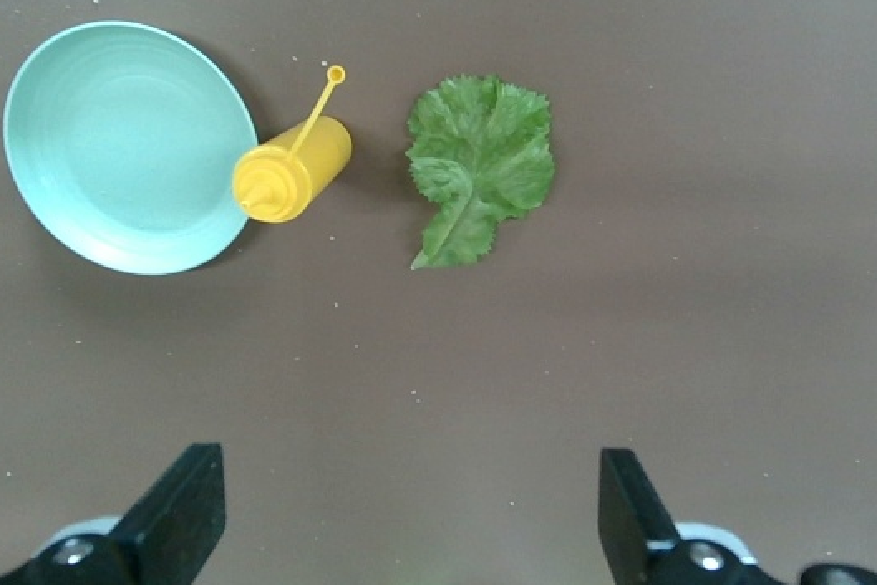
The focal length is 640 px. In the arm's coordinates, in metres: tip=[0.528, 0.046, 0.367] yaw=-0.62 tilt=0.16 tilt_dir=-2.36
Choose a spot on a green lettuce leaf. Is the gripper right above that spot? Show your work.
Green lettuce leaf: pixel (483, 164)
Spot straight below the gripper: (452, 186)
Offset right in the image ≈ 0.024 m
Offset up in the image ≈ 0.015 m
Image right, in the arm's axes = (cos(yaw), sin(yaw)) = (cos(-0.62), sin(-0.62)) = (0.814, -0.581)
Image up, in the arm's axes = (-sin(yaw), cos(yaw)) = (0.581, 0.814)
Move = offset right × image right + offset up × image up = 0.024 × (0.814, -0.581) + 0.015 × (0.581, 0.814) = (0.028, -0.002) m
New position = tip + move = (0.528, 0.046) + (0.028, -0.002) = (0.556, 0.044) m
Length of the move = √(0.028² + (-0.002)²) = 0.028 m
Lined up (within 0.02 m)? 0.028 ≥ 0.02, so no
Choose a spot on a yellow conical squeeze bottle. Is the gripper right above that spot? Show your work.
Yellow conical squeeze bottle: pixel (281, 176)
Spot straight below the gripper: (452, 186)
Offset right in the image ≈ -0.094 m
Offset up in the image ≈ 0.034 m
Image right, in the arm's axes = (cos(yaw), sin(yaw)) = (cos(-0.62), sin(-0.62)) = (0.814, -0.581)
Image up, in the arm's axes = (-sin(yaw), cos(yaw)) = (0.581, 0.814)
Move = offset right × image right + offset up × image up = -0.094 × (0.814, -0.581) + 0.034 × (0.581, 0.814) = (-0.057, 0.082) m
New position = tip + move = (0.528, 0.046) + (-0.057, 0.082) = (0.471, 0.128) m
Length of the move = √((-0.057)² + 0.082²) = 0.100 m
Lined up (within 0.02 m)? 0.100 ≥ 0.02, so no
